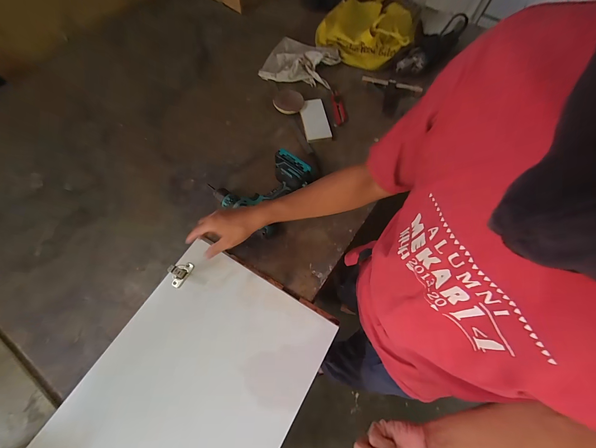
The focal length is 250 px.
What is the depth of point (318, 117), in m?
0.776
